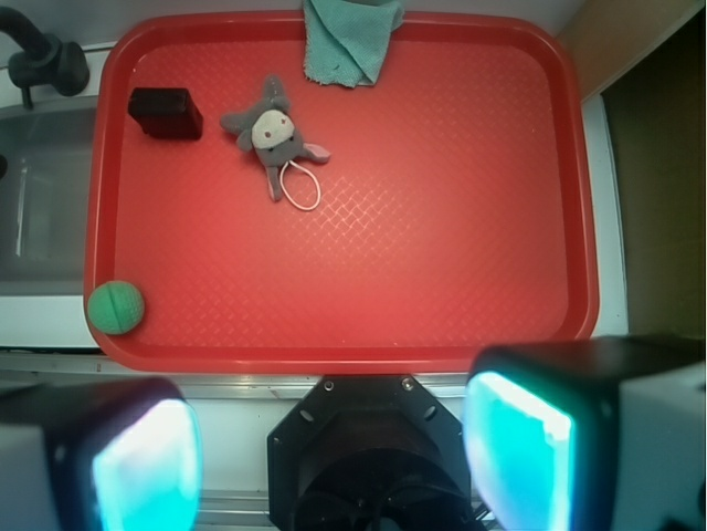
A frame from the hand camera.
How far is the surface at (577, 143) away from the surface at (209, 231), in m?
It comes to 0.318 m.
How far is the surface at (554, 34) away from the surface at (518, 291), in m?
It comes to 0.246 m.
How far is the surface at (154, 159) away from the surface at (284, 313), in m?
It comes to 0.170 m.
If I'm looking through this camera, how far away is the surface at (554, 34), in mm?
That's 319 mm.
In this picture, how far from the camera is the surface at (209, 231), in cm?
It's roughly 29.6 cm from the lens.
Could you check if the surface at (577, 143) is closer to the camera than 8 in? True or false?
false
